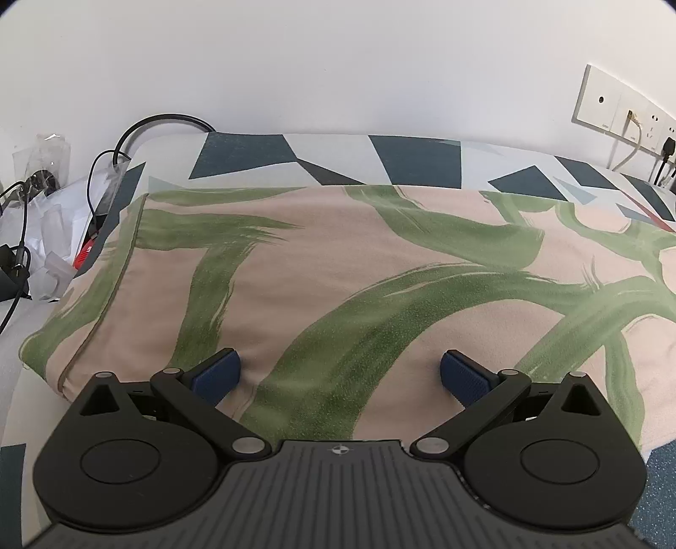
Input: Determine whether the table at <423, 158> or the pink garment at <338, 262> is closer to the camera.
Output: the pink garment
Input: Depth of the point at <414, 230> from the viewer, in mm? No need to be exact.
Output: 218mm
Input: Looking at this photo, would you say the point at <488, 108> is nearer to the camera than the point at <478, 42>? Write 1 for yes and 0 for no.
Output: 0
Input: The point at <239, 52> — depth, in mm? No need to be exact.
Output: 255mm
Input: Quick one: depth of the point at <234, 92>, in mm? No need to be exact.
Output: 288mm
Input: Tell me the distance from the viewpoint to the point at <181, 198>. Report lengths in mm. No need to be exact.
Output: 246mm
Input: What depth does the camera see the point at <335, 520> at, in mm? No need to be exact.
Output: 40mm
